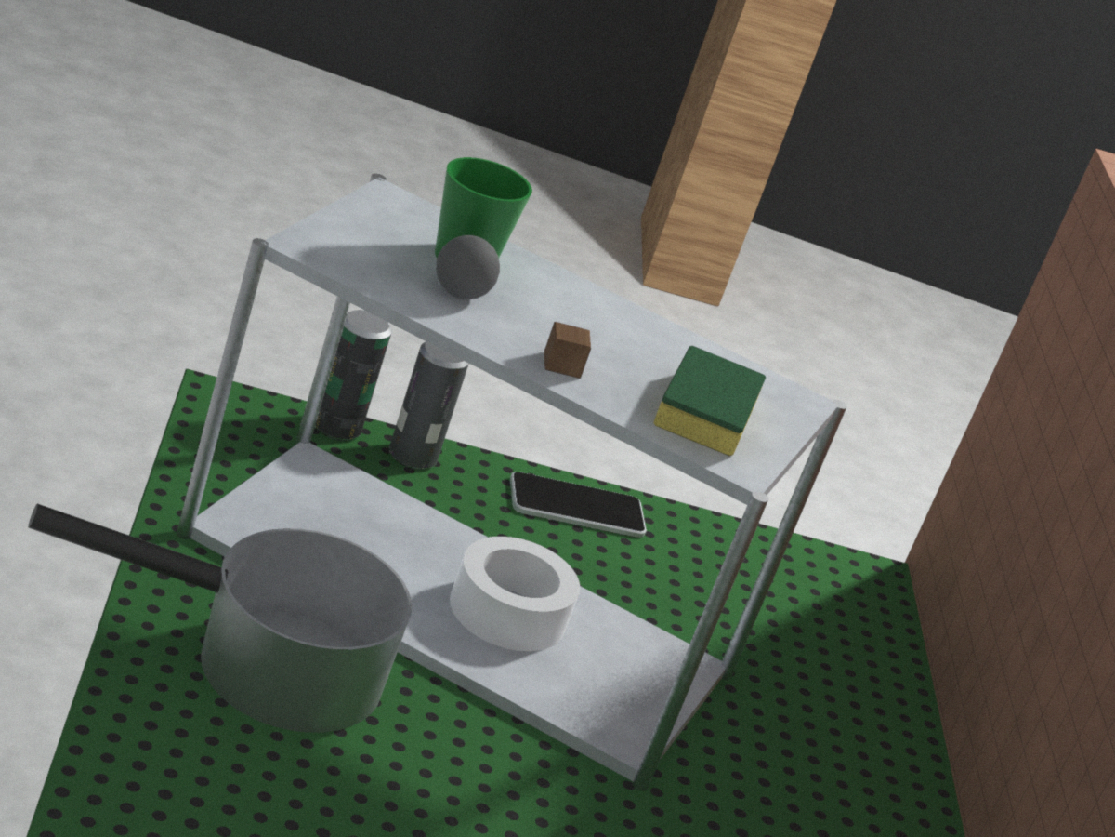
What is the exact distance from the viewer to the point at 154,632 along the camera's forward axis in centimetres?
196.4

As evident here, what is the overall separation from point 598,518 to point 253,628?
558mm

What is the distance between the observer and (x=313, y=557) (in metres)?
2.01

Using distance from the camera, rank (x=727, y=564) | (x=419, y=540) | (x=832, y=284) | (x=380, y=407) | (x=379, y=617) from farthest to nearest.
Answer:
1. (x=832, y=284)
2. (x=380, y=407)
3. (x=419, y=540)
4. (x=379, y=617)
5. (x=727, y=564)

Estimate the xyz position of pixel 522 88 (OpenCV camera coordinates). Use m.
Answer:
(-0.079, -0.748, 5.027)

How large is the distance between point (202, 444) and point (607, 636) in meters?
0.43

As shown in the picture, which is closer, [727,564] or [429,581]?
[727,564]

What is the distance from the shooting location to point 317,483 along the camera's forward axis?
7.283 feet

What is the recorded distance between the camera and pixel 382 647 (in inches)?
74.63

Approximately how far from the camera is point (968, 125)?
192.65 inches

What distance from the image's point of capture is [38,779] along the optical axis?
112.58 inches

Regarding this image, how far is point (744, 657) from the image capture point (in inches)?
86.94

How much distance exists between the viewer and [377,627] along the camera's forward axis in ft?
6.59

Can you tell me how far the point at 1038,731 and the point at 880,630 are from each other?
380 mm

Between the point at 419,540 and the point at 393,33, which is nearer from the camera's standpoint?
the point at 419,540

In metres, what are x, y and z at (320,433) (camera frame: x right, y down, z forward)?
(-0.249, 0.016, 2.325)

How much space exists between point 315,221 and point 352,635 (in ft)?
1.25
